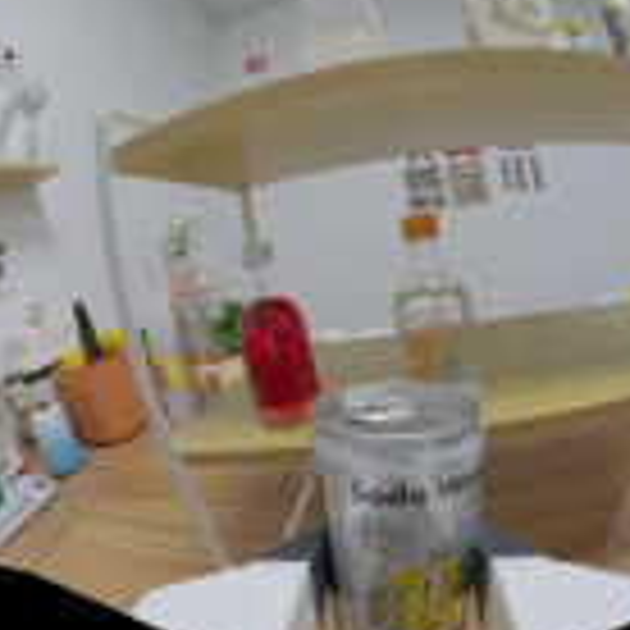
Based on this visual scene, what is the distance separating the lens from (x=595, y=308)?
0.995 feet

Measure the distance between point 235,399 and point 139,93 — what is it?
1.53 metres

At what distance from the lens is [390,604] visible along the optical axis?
9.1 cm

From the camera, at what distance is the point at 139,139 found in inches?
6.82

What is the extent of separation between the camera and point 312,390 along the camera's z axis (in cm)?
21.6

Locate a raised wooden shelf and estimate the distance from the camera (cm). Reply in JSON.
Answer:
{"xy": [449, 111], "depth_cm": 20.6}

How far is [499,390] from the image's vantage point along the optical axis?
0.20m

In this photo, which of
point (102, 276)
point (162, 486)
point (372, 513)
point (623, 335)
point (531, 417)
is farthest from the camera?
point (102, 276)

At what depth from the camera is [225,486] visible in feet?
1.46

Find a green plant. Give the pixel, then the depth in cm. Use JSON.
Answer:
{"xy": [225, 326], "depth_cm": 142.4}

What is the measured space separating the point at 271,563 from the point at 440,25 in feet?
7.68

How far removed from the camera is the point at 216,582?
0.08 metres

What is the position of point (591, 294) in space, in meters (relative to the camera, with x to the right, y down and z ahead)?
(1.436, -0.125, 1.738)

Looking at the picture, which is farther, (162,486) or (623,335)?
(162,486)

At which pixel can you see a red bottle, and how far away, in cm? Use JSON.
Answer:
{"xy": [280, 358], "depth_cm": 20.5}

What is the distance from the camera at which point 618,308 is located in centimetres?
28.5

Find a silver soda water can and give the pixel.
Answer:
[404,527]

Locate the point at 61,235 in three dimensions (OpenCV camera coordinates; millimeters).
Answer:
(-740, -230, 950)

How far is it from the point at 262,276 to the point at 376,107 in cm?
11.0

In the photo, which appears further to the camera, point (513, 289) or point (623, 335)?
point (513, 289)

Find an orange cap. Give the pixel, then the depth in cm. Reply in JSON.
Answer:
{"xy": [422, 230], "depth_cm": 18.3}

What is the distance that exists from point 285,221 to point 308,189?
0.20 metres
